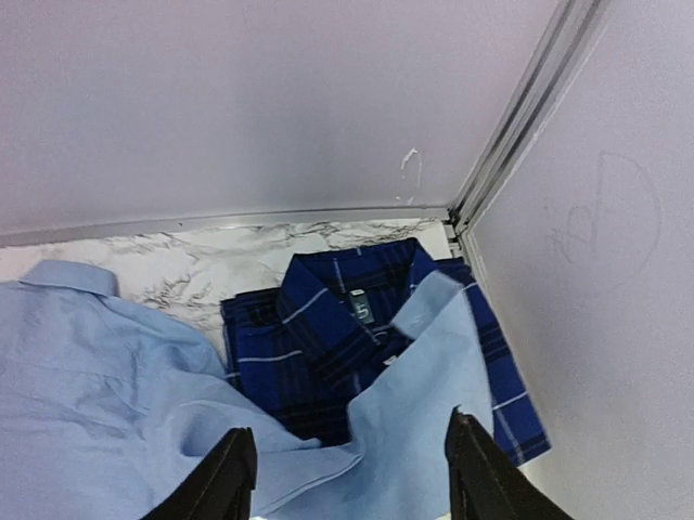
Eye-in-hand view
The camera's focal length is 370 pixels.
1. What depth would a depth sensor at the camera report for the folded dark navy plaid shirt located at x=326, y=326 in centimeters?
31.3 cm
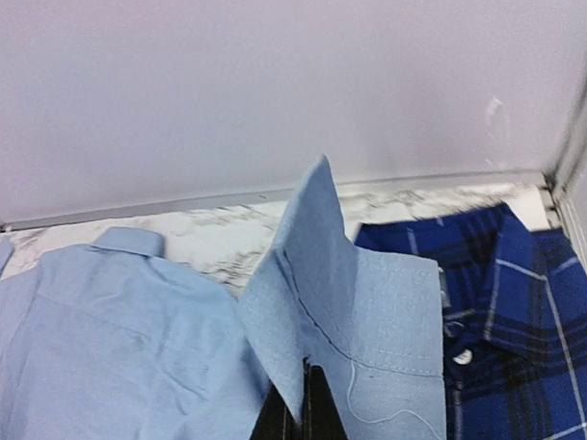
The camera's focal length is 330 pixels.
2. What depth would a depth sensor at the camera report for the plaid shirt located at x=523, y=309 in centimeters?
18.9 cm
